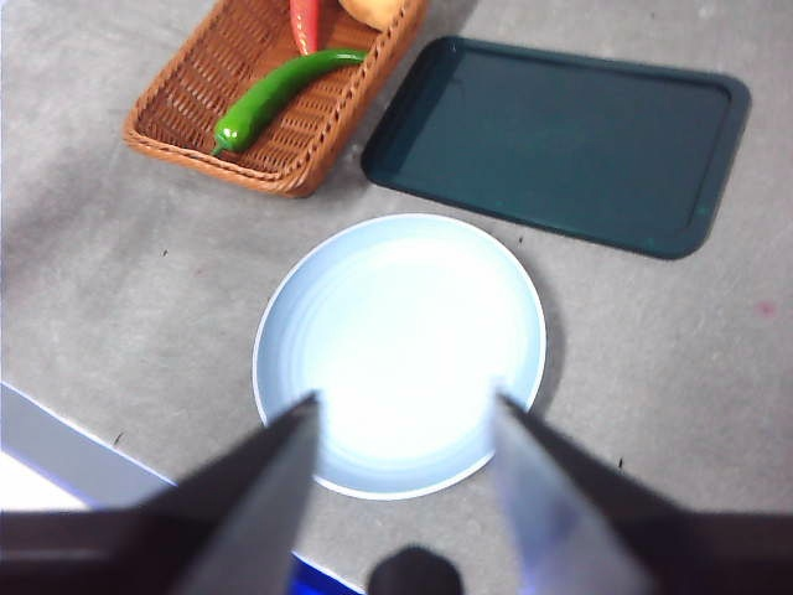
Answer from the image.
Compared with the fingertips, the tray at (604, 151) sits off to the side by 15 cm right.
The distance from the camera to the plate at (409, 319) is 40 cm.
The distance separating the pepper at (254, 110) from the fingertips is 42 cm.
In the gripper frame, the tray at (604, 151)'s up/down displacement from the approach line is 2 cm up.
